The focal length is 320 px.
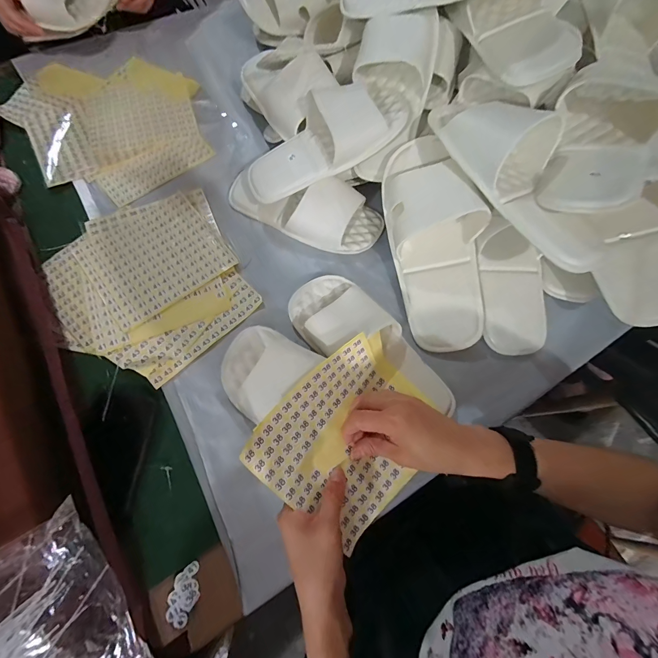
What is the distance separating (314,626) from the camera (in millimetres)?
268

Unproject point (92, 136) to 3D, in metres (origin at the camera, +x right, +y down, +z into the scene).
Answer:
(-0.383, -0.312, 0.522)

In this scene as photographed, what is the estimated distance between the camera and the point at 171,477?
345 mm

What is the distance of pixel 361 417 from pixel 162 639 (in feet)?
0.917

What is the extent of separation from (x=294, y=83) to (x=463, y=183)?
10.54 inches

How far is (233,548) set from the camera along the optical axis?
1.085ft

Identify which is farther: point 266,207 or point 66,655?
point 266,207

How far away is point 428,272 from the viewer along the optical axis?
1.377 ft

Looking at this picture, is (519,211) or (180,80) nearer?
(519,211)

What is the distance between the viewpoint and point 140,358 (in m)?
0.395

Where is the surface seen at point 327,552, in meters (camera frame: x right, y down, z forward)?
(-0.001, 0.192, 0.277)

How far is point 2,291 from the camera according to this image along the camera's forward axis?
0.344 meters

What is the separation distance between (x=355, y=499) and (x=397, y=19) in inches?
22.81

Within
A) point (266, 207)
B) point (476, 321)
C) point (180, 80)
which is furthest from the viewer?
point (180, 80)

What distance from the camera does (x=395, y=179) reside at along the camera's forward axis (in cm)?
42.7

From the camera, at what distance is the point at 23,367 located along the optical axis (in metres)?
0.318

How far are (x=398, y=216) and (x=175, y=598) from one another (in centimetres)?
48.0

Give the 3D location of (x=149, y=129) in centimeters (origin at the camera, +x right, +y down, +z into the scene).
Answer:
(-29.7, -33.0, 53.3)

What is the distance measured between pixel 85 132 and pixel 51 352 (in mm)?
400

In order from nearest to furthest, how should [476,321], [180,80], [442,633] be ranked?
1. [442,633]
2. [476,321]
3. [180,80]

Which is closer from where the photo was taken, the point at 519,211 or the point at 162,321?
the point at 519,211

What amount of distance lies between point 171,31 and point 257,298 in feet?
2.125

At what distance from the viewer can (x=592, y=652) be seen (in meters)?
0.194
